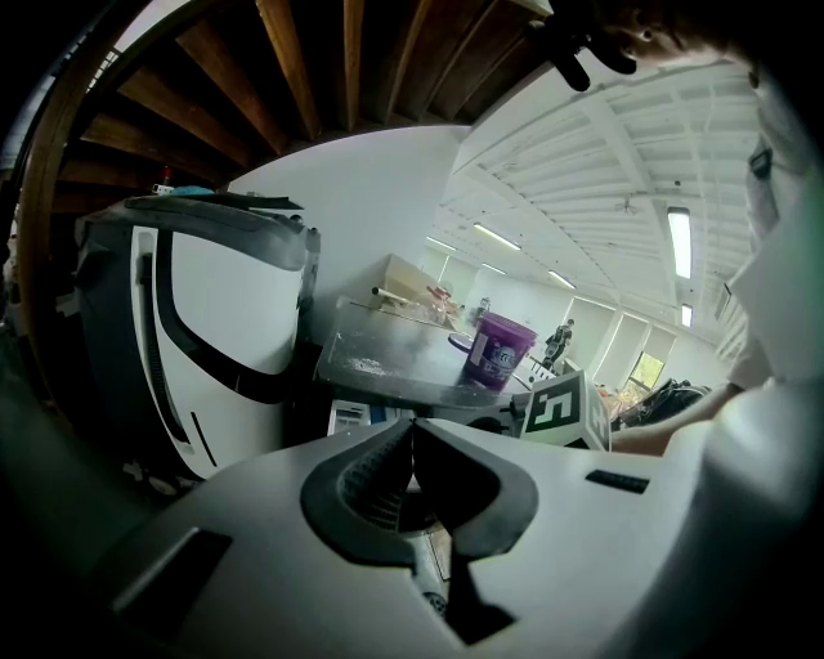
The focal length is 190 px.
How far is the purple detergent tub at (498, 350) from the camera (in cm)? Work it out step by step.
Physical size ≈ 13.0 cm
Edge pixels: (473, 342), (519, 362)
Apparent size = √((519 − 473)² + (362 − 342)²) = 50 px
Distance = focal length × physical size ÷ apparent size = 190 × 13.0 ÷ 50 = 49.4 cm
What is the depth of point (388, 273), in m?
1.506
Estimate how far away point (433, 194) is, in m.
1.507
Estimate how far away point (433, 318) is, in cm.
114.8
